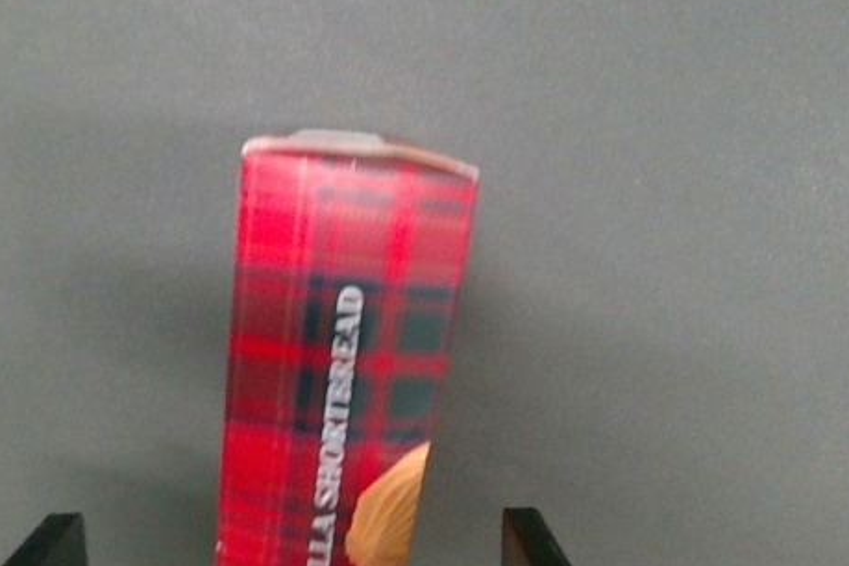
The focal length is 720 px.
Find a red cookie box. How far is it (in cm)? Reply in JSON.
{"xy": [346, 431], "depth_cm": 13.3}
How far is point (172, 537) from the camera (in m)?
0.24
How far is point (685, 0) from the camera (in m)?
0.21
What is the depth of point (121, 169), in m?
0.22
